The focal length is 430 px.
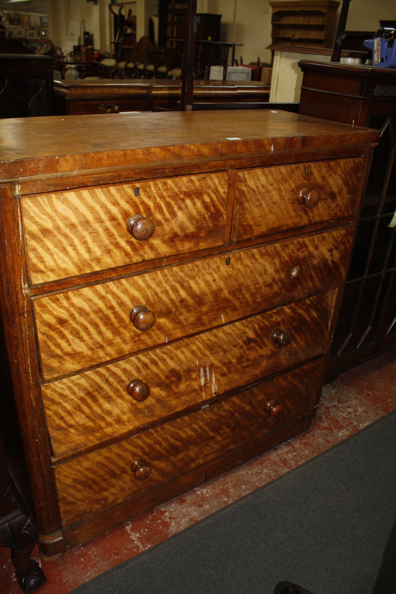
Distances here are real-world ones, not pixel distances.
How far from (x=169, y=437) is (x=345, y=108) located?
52.0 inches

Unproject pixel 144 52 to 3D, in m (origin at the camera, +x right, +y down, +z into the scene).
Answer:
(-1.30, -6.01, 10.63)

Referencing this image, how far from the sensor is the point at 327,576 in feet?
4.62

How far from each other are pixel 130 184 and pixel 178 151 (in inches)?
5.7

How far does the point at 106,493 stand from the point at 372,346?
1.56 meters

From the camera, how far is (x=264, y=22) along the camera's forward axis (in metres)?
9.48

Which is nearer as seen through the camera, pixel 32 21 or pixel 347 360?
pixel 347 360

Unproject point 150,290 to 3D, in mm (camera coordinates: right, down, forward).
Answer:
(-125, -18, 1146)

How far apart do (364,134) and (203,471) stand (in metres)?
1.30

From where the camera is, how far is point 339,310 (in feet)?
5.65

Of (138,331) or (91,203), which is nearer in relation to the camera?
(91,203)

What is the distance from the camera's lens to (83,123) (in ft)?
4.17

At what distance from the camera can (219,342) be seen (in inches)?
54.5

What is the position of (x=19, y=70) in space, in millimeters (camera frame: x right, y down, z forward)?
(-1308, -1659, 3170)

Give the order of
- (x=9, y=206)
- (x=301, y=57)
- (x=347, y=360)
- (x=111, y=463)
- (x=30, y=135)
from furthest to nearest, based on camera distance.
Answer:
(x=301, y=57)
(x=347, y=360)
(x=111, y=463)
(x=30, y=135)
(x=9, y=206)

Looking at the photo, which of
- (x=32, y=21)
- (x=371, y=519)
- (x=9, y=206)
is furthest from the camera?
(x=32, y=21)

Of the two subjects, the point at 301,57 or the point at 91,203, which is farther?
the point at 301,57

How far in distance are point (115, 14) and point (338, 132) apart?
45.6 feet

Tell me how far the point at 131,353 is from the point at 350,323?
1288 mm

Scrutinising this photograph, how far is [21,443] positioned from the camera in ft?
3.96

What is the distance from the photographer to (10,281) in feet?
3.09

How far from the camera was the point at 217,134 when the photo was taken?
1198 mm

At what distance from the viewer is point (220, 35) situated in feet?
34.6
